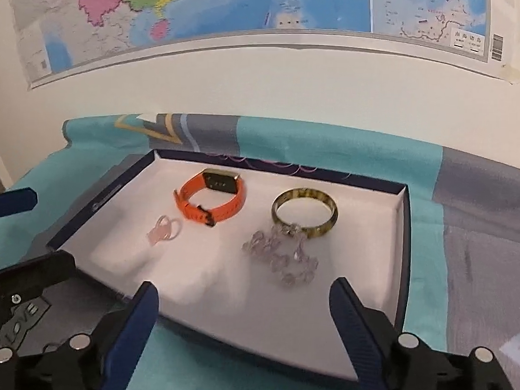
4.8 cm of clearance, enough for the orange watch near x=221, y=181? No
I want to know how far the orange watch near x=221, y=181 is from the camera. It's roughly 0.294 m from the lens.
